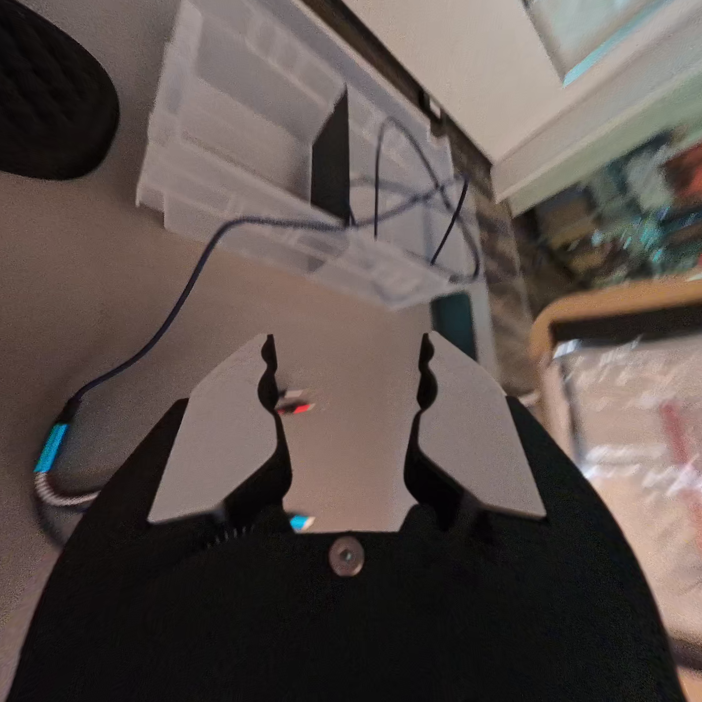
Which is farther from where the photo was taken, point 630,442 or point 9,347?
point 630,442

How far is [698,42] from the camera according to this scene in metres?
1.937

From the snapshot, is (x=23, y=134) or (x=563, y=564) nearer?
(x=563, y=564)

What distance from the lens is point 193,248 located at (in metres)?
0.253

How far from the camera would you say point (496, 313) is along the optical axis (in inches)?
90.07

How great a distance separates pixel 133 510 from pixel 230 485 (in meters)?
0.019

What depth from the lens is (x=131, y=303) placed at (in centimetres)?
21.5

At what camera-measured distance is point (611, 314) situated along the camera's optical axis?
0.990ft

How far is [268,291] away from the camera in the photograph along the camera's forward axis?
0.942 ft

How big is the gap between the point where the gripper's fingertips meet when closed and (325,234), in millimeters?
128

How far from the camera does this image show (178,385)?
221 millimetres

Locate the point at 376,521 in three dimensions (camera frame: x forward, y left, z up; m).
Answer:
(0.300, -0.026, -0.173)

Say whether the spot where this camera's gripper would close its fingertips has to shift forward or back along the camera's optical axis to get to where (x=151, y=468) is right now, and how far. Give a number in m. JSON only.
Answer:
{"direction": "back", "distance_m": 0.076}

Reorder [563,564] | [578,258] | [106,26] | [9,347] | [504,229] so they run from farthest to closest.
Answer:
[578,258]
[504,229]
[106,26]
[9,347]
[563,564]

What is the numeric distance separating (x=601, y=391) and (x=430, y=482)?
1.027ft

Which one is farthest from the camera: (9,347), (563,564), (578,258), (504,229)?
(578,258)

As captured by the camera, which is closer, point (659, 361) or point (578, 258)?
point (659, 361)

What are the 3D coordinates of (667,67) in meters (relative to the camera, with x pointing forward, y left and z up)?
(2.037, -2.189, 1.959)

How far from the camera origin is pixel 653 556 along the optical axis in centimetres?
24.0

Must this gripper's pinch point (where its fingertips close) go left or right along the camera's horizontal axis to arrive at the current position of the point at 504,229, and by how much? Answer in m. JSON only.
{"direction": "right", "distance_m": 1.493}

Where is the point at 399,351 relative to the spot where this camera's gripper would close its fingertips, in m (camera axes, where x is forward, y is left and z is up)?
(0.236, -0.063, -0.008)

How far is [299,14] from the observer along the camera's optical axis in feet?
0.854

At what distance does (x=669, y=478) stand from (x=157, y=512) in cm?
36.9

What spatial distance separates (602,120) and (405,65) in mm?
1596

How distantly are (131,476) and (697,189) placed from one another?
429.7 centimetres

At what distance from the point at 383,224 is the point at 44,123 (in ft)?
1.119

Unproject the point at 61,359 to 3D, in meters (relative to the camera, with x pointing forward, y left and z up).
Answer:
(0.185, 0.182, -0.006)
